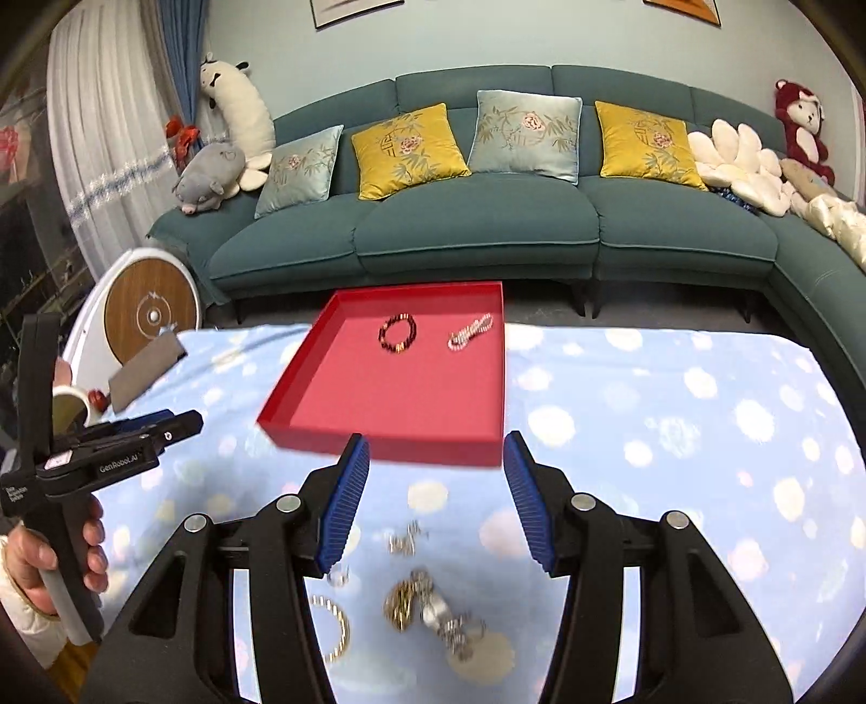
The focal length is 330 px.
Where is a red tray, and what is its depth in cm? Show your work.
Position in the image: (431, 404)
Endpoints: (288, 365), (504, 375)
Size in the image = √((504 - 288)² + (375 - 365)²) = 216 px
True size ≈ 24.8 cm
Distance from the camera = focal length · true size / size in the image = 330 · 24.8 / 216 = 37.9 cm
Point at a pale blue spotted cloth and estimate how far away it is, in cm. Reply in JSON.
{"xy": [638, 445], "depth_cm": 26.1}
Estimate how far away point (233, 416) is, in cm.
37.6
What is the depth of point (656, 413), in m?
0.28
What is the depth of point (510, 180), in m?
0.99
